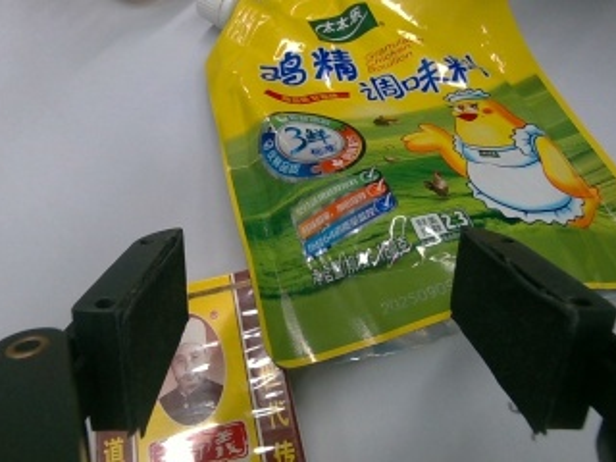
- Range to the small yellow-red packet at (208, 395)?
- Approximately 120 mm.
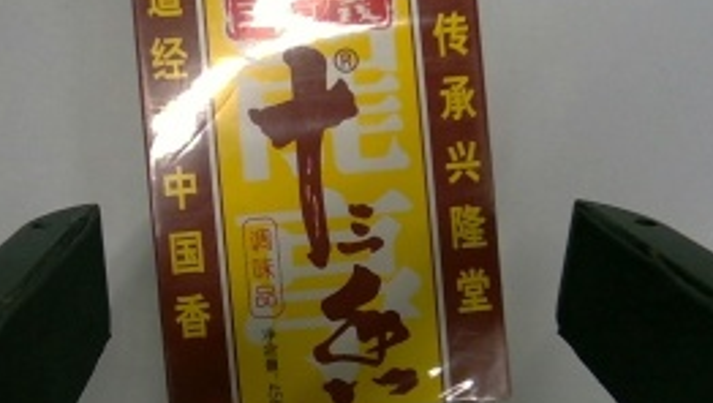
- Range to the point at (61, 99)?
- Approximately 113 mm.
